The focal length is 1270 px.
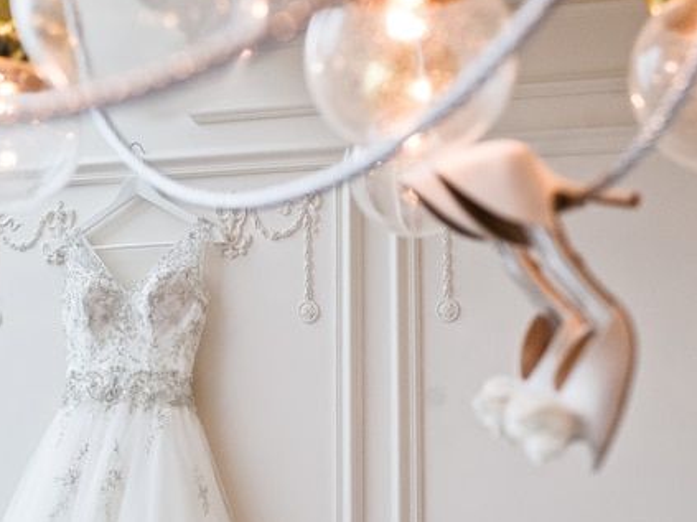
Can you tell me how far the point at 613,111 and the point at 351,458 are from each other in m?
1.17

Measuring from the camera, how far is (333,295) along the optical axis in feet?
11.6

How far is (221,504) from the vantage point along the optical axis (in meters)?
3.45

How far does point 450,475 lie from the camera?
134 inches

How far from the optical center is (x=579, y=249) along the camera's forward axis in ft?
11.2

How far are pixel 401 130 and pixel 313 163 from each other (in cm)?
245

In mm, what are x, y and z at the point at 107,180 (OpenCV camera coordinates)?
(-724, -243, 3789)

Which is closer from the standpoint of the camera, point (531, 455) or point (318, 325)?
point (531, 455)

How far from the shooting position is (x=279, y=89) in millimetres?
3669

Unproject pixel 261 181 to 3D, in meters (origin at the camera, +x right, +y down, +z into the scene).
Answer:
(-0.25, -0.23, 3.66)

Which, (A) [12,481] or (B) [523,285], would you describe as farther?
(A) [12,481]

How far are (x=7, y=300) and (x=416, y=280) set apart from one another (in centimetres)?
127

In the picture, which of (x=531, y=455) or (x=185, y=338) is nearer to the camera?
(x=531, y=455)

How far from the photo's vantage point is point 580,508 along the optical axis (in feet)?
10.8

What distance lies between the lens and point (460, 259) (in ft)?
11.4

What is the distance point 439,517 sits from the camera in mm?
3388

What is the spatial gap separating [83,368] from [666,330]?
160 cm

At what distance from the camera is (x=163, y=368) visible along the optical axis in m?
3.51

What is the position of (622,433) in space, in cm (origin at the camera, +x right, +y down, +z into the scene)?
(70, 44, 328)

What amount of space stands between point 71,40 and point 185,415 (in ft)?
8.42

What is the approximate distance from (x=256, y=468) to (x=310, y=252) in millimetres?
625
